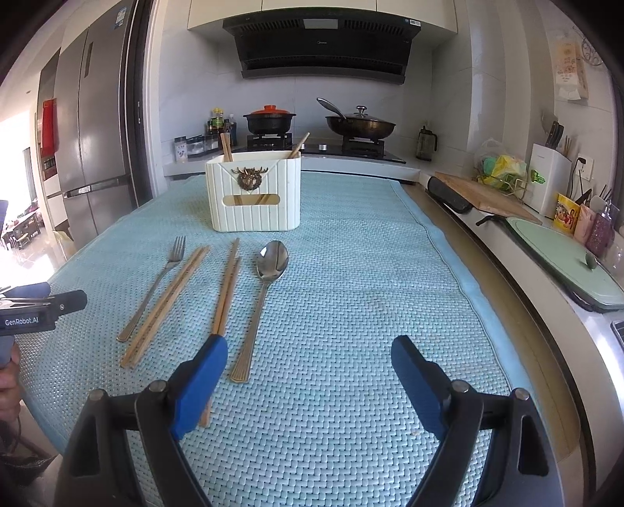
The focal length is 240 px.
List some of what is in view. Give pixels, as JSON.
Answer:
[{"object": "pale green lid", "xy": [566, 257]}]

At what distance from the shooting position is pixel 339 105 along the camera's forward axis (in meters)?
1.086

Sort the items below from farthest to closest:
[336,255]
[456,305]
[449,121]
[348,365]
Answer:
[449,121] > [336,255] > [456,305] > [348,365]

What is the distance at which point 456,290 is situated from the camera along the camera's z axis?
280mm

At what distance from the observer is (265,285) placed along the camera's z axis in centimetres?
27.8

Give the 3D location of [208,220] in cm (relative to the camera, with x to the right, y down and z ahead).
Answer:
(-19.8, -9.7, 44.1)

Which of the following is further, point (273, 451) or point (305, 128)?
point (305, 128)

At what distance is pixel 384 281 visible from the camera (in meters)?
0.295

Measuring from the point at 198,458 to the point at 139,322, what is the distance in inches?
6.63

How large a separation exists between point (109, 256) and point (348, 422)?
458 mm

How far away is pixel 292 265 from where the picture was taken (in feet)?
1.040

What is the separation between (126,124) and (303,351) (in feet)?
3.542

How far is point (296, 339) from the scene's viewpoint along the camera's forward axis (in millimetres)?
217

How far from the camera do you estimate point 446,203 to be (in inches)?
20.37

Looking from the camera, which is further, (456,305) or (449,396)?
(456,305)

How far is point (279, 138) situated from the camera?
96.9 cm

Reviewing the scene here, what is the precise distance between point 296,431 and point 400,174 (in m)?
0.819

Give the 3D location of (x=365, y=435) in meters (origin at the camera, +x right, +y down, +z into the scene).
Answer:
(0.041, 0.119, 0.139)
